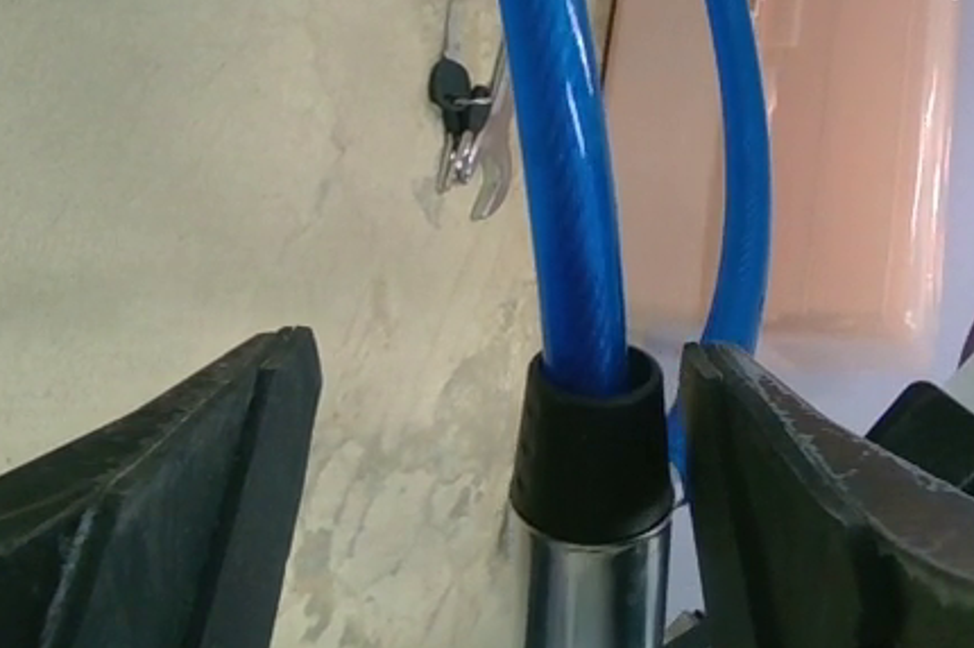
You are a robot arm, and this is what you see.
Which fits the blank to make this false, farther from or closer to: 'the key near <449, 82> is ___ the camera than the chrome cylinder near <590, 633>'?
A: closer to B: farther from
Answer: A
If you crop this photo a little at a time from the bottom edge, which of the chrome cylinder near <590, 633> or the key near <449, 82> gets cut off first?
A: the chrome cylinder B: the key
Answer: A
